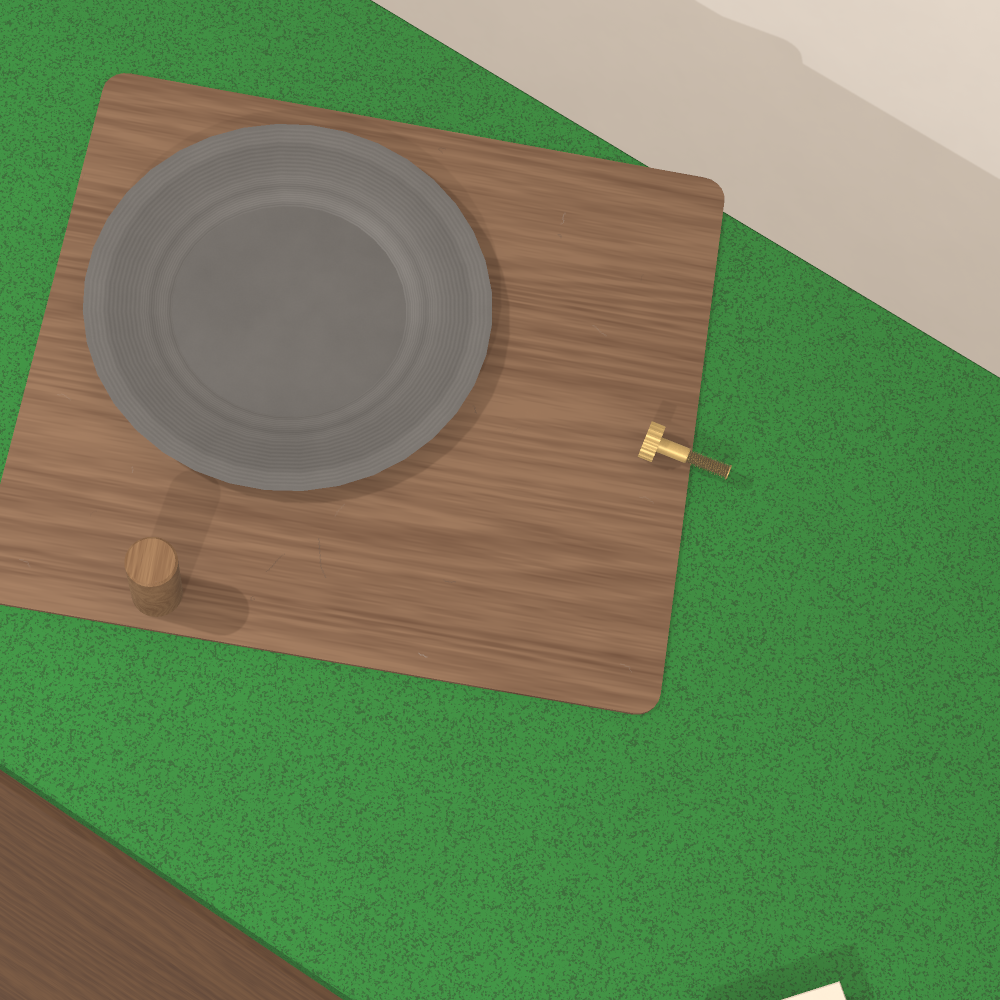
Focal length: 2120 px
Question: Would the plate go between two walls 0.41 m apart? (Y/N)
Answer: Y

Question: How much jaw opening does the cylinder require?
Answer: Approximately 0.03 m.

